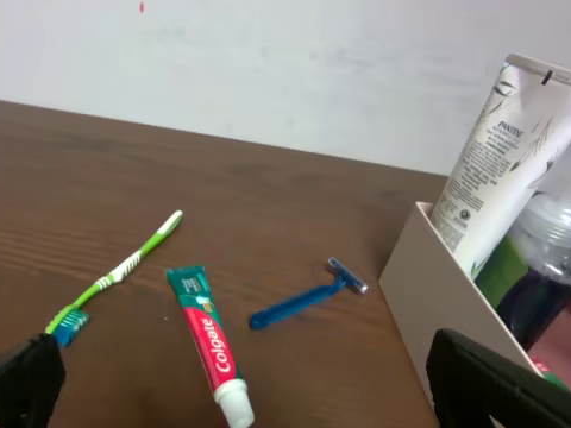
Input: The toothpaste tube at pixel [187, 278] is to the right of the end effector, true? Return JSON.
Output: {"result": false}
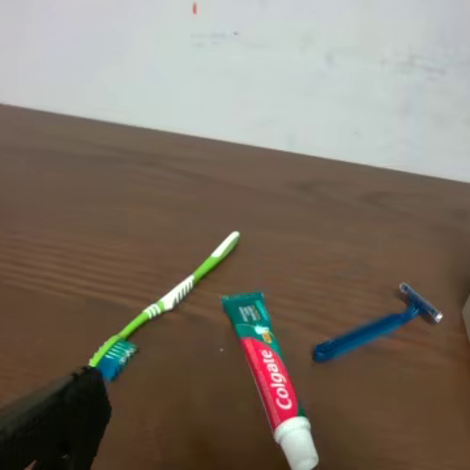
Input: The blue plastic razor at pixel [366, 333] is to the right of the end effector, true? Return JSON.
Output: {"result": true}
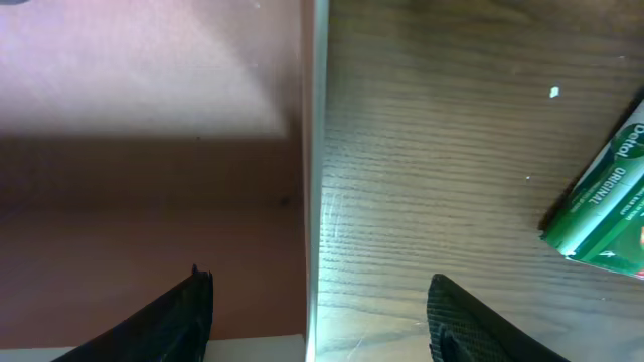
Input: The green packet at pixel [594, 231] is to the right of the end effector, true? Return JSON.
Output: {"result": true}
